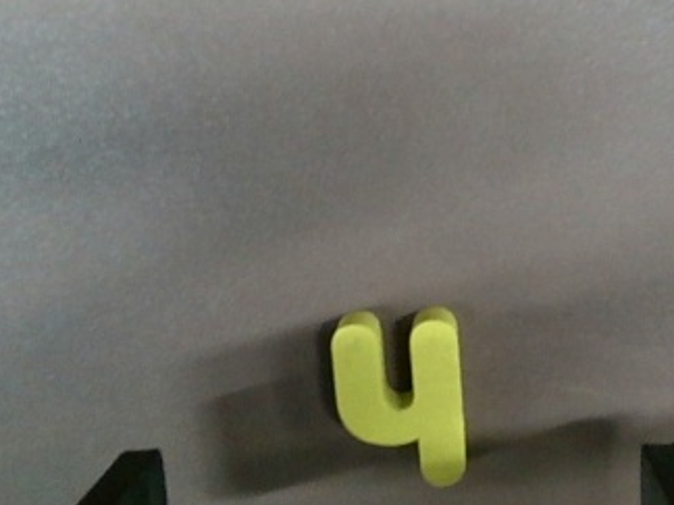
fingertip-to-small yellow letter distance (millimeters)	21
